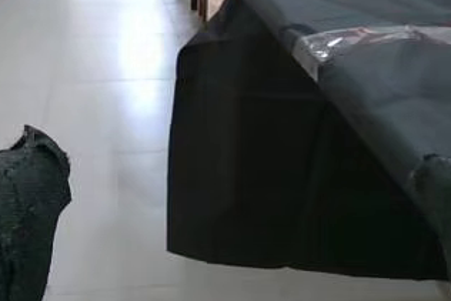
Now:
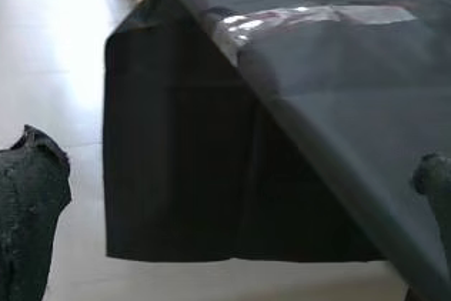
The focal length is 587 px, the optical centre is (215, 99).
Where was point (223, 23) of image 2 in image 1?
[303, 39]
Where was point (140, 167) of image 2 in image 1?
[205, 176]
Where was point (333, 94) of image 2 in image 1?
[417, 111]
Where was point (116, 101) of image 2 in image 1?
[186, 111]
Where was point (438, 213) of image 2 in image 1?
on the gripper
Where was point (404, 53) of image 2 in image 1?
out of view
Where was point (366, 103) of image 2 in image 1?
[450, 121]
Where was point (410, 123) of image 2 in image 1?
out of view
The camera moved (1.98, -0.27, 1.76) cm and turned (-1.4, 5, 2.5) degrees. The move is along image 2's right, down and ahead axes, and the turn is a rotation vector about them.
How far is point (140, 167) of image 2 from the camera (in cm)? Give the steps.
Match in image 1: (205, 176)
Lens distortion: small
With the camera's turn undone = (205, 176) rotated by (1.4, -5, -2.5) degrees = (157, 163)
Parallax in x = 157 − 140 = 17 px
Pixels from centre = 157 − 215 = -58 px
Depth = (focal length × move right − pixels from centre × move ahead) / parallax = (587 × 1.98 − (-58) × 1.76) / 17 = (1162.26 − (-102.08)) / 17 = 1264.34 / 17 = 74.4 cm
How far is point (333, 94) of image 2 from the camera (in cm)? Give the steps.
Match in image 1: (417, 111)
Lens distortion: small
With the camera's turn undone = (417, 111) rotated by (1.4, -5, -2.5) degrees = (361, 89)
Parallax in x = 361 − 333 = 28 px
Pixels from centre = 361 − 215 = 146 px
Depth = (focal length × move right − pixels from centre × move ahead) / parallax = (587 × 1.98 − 146 × 1.76) / 28 = (1162.26 − 256.96) / 28 = 905.3 / 28 = 32.3 cm
